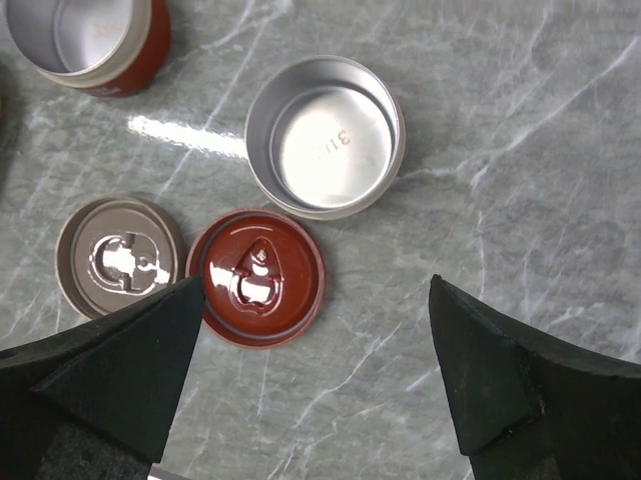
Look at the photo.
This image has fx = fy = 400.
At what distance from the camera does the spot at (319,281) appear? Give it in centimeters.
32 centimeters.
